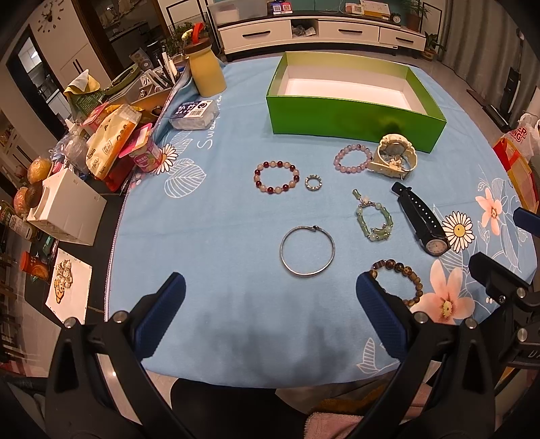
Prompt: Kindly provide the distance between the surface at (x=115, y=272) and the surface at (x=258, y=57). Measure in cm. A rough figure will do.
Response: 190 centimetres

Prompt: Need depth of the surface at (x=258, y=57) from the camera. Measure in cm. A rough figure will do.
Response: 144 centimetres

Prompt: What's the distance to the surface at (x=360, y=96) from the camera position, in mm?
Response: 341 millimetres

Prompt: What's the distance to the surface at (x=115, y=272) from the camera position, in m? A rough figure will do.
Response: 0.24 metres

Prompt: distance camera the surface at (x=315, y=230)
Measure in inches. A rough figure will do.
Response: 9 inches

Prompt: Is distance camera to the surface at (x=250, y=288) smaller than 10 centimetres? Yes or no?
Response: No

